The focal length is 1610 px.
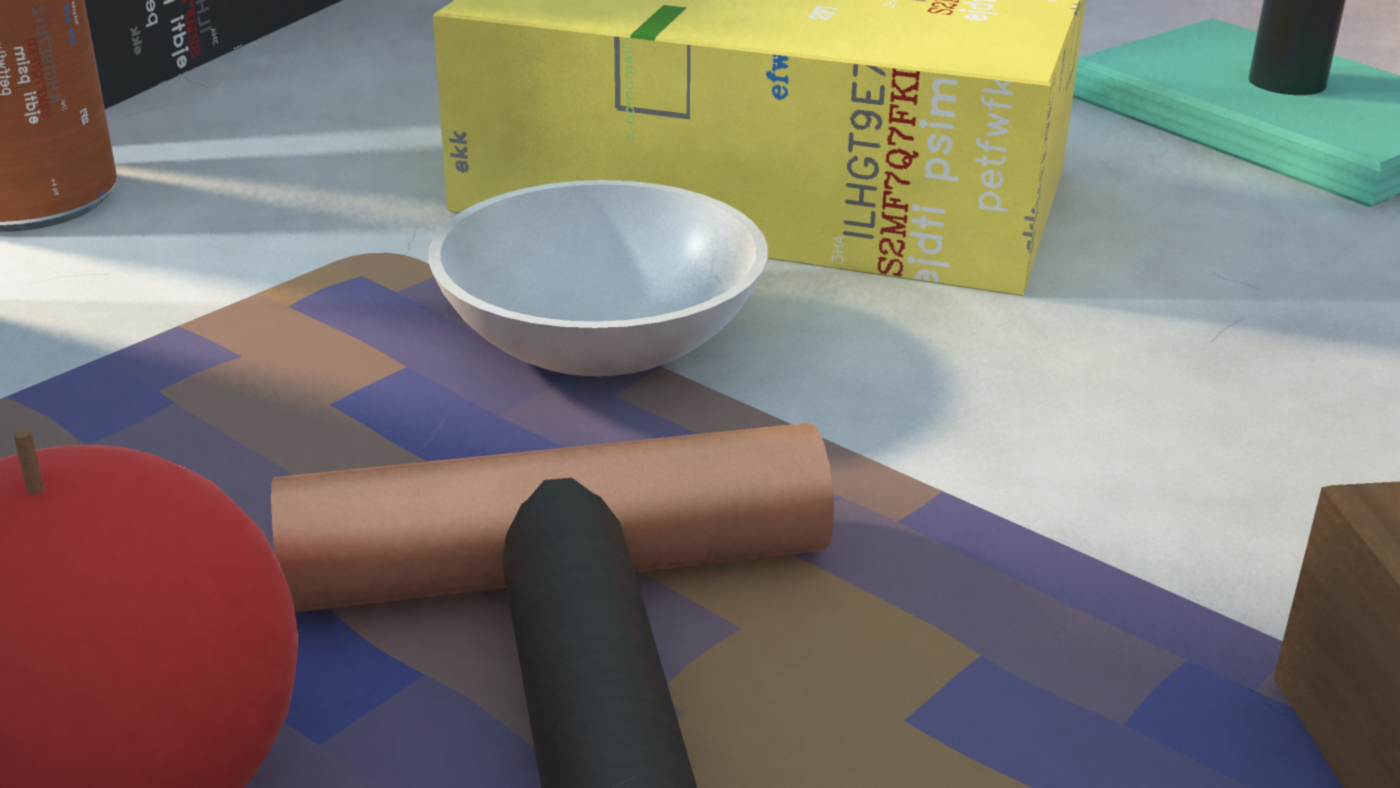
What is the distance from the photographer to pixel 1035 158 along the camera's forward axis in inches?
16.71

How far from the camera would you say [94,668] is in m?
0.23

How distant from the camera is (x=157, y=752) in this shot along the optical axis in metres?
0.23

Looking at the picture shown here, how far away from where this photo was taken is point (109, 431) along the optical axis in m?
0.38

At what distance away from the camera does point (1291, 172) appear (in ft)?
1.70

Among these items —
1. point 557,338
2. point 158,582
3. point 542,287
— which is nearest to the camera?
point 158,582

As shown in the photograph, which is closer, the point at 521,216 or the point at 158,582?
the point at 158,582

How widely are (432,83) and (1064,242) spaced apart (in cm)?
24.3

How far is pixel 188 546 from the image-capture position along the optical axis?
244 mm

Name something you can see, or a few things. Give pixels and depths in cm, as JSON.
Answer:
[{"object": "bowl", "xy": [598, 272], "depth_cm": 43.9}, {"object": "hammer", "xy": [564, 565], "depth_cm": 29.3}]

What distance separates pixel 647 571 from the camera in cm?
33.4

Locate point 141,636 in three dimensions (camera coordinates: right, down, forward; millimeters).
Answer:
(-81, 35, 233)

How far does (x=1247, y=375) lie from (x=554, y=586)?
208 millimetres

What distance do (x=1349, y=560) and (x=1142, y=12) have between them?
44.2 cm

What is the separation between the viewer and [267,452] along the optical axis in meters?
0.37

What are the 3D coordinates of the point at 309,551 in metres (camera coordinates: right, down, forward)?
(-0.074, 0.030, 0.306)

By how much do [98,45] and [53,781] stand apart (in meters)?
0.38

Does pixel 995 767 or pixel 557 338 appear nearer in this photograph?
pixel 995 767
